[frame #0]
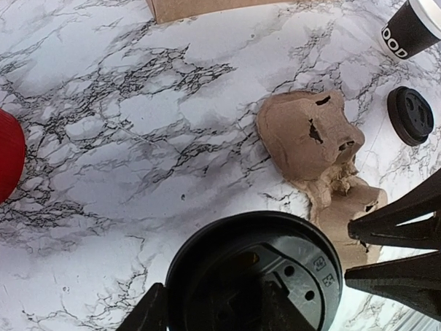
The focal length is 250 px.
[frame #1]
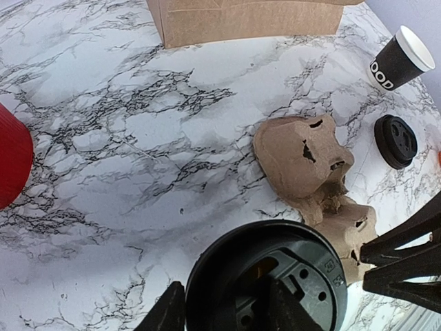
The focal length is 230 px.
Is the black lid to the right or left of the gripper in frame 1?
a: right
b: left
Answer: a
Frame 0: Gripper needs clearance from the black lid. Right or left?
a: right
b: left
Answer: b
